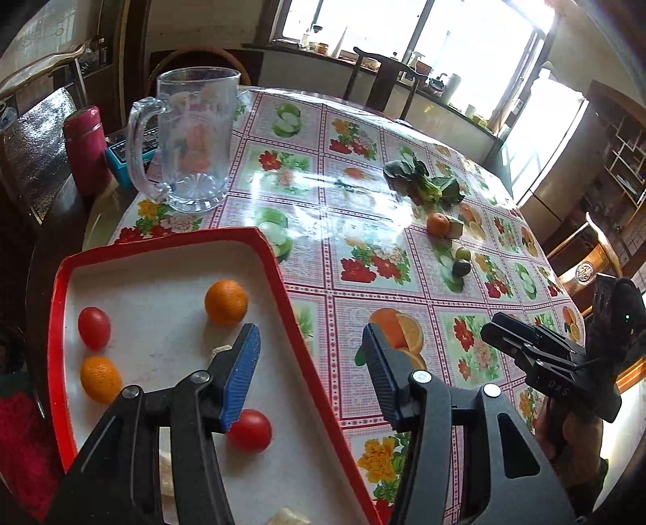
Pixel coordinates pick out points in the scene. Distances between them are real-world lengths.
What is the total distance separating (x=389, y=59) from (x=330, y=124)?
46.10 inches

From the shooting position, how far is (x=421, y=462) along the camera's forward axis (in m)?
0.041

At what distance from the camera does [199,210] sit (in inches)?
10.15

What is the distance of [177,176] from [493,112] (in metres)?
2.123

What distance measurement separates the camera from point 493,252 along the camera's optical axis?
1.262 ft

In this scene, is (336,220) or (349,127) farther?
(349,127)

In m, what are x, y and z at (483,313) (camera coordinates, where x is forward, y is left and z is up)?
(0.282, -0.242, -0.068)

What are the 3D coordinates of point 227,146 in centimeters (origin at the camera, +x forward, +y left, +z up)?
(23.2, 8.7, 12.5)

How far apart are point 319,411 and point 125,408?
0.452ft

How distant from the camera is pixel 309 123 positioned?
38.5cm

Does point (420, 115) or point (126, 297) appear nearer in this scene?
point (126, 297)

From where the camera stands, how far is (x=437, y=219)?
33.0cm

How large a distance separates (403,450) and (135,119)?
34.8 cm

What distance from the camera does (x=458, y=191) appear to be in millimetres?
415

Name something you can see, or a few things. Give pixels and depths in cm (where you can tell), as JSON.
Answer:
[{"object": "glass mug", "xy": [189, 141]}, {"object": "red flask", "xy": [85, 150]}, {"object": "red-rimmed tray", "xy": [277, 285], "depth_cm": 20.1}]

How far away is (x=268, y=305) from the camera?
208 mm

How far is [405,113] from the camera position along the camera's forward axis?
1226mm

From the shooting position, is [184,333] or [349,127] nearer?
[184,333]
